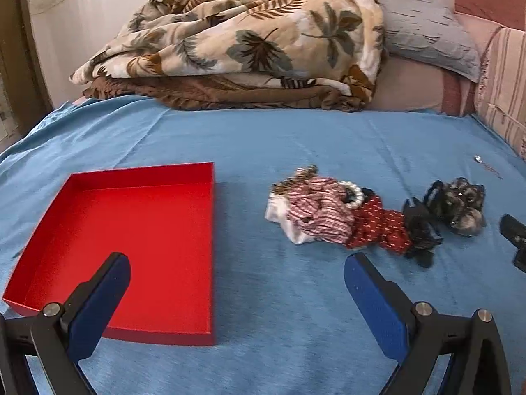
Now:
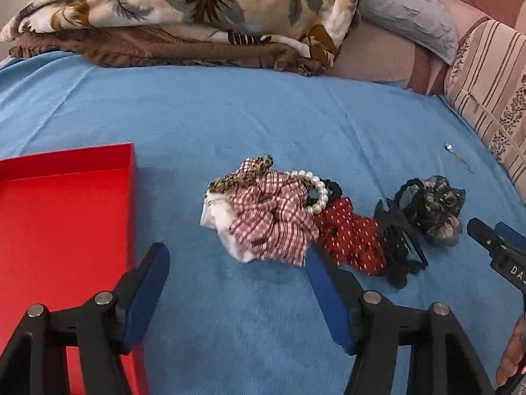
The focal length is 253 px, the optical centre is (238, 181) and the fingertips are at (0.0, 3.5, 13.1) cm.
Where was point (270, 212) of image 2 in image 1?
[316, 201]
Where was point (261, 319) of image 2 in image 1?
[309, 284]
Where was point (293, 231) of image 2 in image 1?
[333, 212]
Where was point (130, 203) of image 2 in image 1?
[213, 203]
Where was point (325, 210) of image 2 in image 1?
[361, 206]
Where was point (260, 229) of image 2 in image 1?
[308, 211]
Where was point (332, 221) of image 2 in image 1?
[365, 213]
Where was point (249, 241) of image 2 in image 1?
[300, 218]
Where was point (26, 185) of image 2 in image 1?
[117, 193]
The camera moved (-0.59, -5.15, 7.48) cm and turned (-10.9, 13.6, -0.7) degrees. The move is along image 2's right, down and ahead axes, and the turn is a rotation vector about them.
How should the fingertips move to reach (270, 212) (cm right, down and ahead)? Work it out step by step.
Match in image 1: (316, 201)
Lens distortion: small
Without the rotation = (316, 201) rotated by (10.9, -13.6, 0.7) degrees = (254, 153)
Shift in y = 153 − 212 = -59 px
Pixels from centre = 153 − 181 = -28 px
Depth = (focal length × move down − pixels from centre × move ahead) / shift = (253 × (-5.15) − (-28) × 7.48) / (-59) = (-1302.95 − (-209.44)) / (-59) = -1093.51 / (-59) = 18.5 cm
Right of the camera = (x − centre x) × depth / focal length = (270 − 238) × 18.5 / 253 = 2.3 cm
Down from the camera = (y − centre y) × depth / focal length = (212 − 181) × 18.5 / 253 = 2.3 cm
From the fingertips = (right, down, depth) − fingertips = (2.3, 2.3, 18.5) − (0.0, 3.5, 13.1) = (2.3, -1.2, 5.4) cm
If I closed now, would that point be between the fingertips? no
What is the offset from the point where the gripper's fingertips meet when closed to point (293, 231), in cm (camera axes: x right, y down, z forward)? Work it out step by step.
Match in image 1: (333, 212)
Lens distortion: small
Without the rotation = (333, 212) rotated by (10.9, -13.6, 0.7) degrees = (268, 164)
Shift in y = 164 − 231 = -67 px
Pixels from centre = 164 − 181 = -17 px
Depth = (focal length × move down − pixels from centre × move ahead) / shift = (253 × (-5.15) − (-17) × 7.48) / (-67) = (-1302.95 − (-127.16)) / (-67) = -1175.79 / (-67) = 17.5 cm
Right of the camera ≈ 3.9 cm
Down from the camera ≈ 3.6 cm
From the fingertips = (right, down, depth) − fingertips = (3.9, 3.6, 17.5) − (0.0, 3.5, 13.1) = (3.9, 0.1, 4.4) cm
If I closed now, would that point be between the fingertips? no
